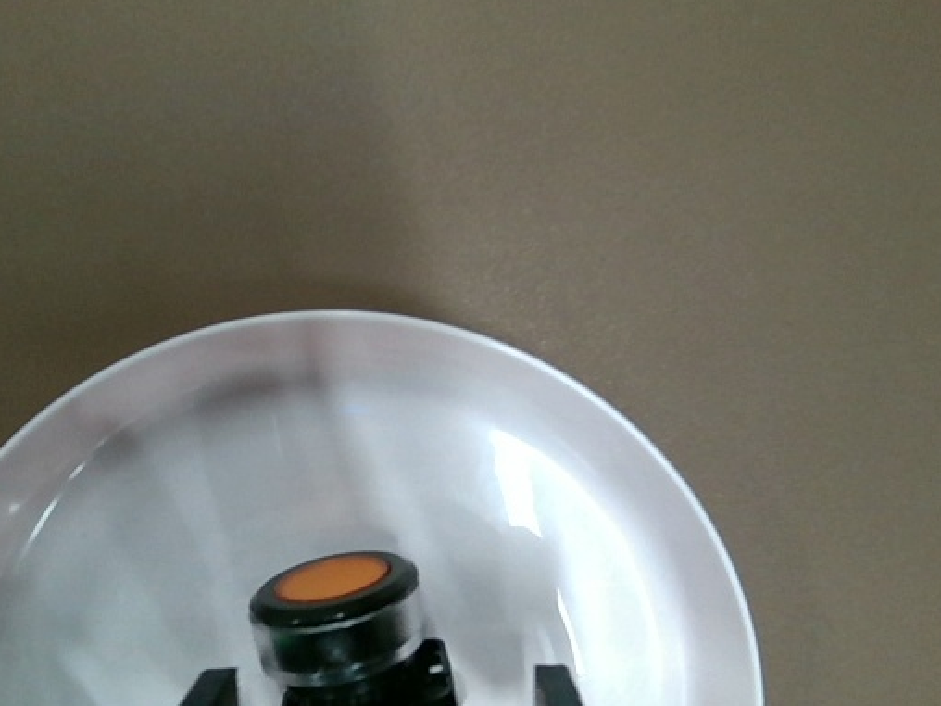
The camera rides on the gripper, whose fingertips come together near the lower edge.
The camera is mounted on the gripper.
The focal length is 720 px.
Please state the horizontal and vertical adjustment that aligns the gripper's axis with the white plate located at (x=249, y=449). Answer in a sentence. -> For the TCP to aim directly at the white plate, the required in-plane correction is 1.2 inches to the left and 2.2 inches up.
